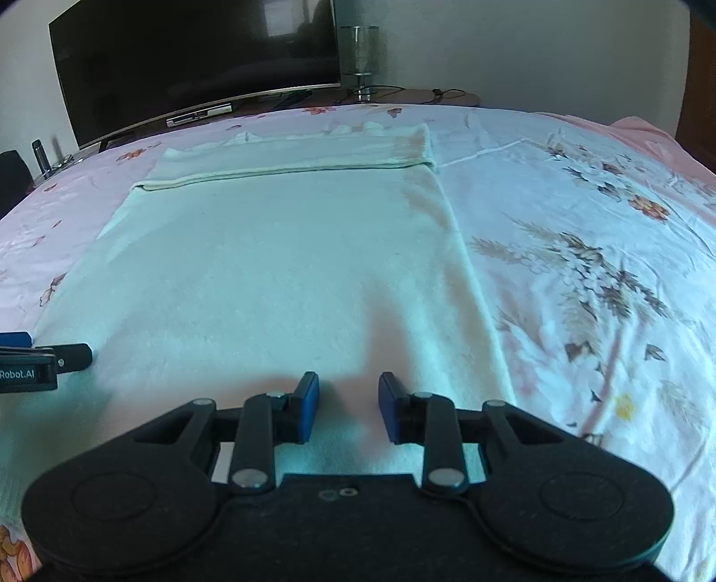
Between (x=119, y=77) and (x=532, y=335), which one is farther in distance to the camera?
(x=119, y=77)

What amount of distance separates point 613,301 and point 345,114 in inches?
20.97

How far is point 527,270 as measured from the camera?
217 mm

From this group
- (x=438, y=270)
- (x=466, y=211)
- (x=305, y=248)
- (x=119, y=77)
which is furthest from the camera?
(x=119, y=77)

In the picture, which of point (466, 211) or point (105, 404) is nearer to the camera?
point (105, 404)

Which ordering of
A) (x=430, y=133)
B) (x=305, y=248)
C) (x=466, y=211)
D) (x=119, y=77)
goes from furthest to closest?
(x=119, y=77) > (x=430, y=133) > (x=466, y=211) > (x=305, y=248)

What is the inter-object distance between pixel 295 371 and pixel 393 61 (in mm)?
1311

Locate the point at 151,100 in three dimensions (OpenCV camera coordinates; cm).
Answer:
(-75.4, -77.2, 91.4)

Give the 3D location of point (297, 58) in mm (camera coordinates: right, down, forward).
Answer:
(-174, -797, 855)

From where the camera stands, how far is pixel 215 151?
42.1 cm

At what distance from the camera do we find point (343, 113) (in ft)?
1.792

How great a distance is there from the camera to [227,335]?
7.24 inches

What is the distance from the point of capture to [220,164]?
1.247ft

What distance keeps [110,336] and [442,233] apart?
254 millimetres

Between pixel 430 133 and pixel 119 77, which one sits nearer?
pixel 430 133

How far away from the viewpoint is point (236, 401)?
0.153 metres

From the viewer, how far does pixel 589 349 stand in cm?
16.3

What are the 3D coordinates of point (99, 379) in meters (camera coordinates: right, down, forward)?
(-0.157, 0.047, 0.160)

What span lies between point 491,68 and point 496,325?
134.0 cm

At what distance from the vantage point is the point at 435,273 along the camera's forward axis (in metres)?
0.212

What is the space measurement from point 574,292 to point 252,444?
0.226m

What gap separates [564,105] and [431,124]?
1.124 m

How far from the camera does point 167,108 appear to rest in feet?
3.120
